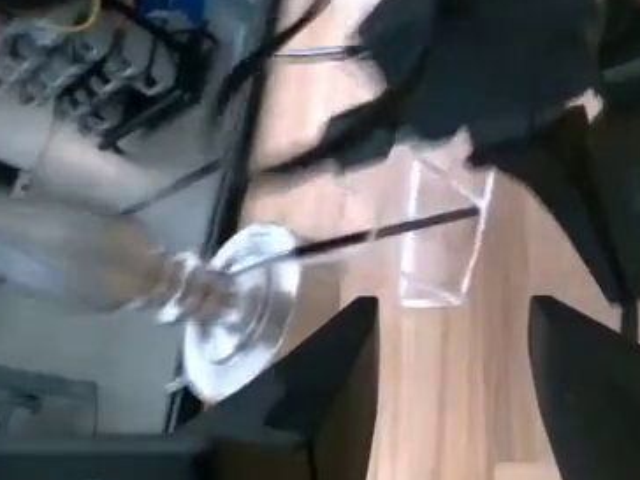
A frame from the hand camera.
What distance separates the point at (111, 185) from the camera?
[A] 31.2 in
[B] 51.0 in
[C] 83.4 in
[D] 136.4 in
[D]

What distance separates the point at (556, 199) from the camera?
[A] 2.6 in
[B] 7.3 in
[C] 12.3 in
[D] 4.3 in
[B]

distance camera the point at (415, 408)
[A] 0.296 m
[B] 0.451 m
[A]

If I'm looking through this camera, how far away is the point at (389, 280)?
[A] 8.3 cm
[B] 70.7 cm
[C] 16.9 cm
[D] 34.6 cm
[D]

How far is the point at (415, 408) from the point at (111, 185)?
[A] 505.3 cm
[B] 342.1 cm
[B]

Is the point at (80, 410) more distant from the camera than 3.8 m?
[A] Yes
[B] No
[B]

